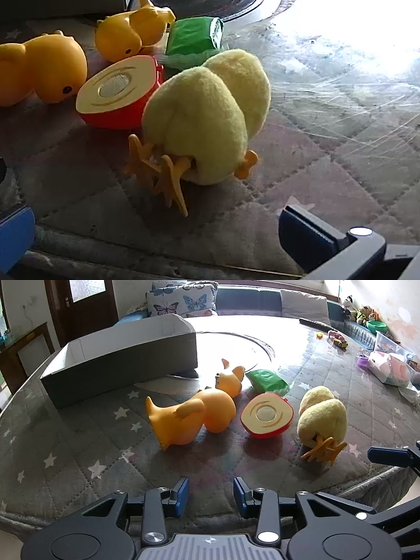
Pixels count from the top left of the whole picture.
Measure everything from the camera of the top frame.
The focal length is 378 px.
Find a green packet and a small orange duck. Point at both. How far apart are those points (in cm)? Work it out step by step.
Green packet: pixel (195, 36), depth ~ 26.0 cm
Small orange duck: pixel (129, 29), depth ~ 28.0 cm
Gap across the image ~ 4.9 cm
Depth gap = 28.0 - 26.0 = 2.0 cm
Total distance = sqrt(gap across the image**2 + depth gap**2) = sqrt(4.9**2 + 2.0**2) = 5.3 cm
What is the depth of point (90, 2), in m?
0.370
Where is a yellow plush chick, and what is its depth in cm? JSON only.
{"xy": [208, 115], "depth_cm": 15.4}
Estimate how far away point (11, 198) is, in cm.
19.6
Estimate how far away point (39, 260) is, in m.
0.165
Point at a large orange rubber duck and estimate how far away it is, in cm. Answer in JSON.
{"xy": [25, 69], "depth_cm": 24.1}
